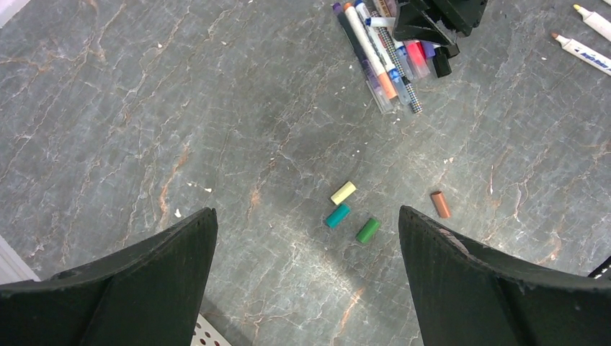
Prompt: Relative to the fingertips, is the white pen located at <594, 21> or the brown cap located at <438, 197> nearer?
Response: brown cap

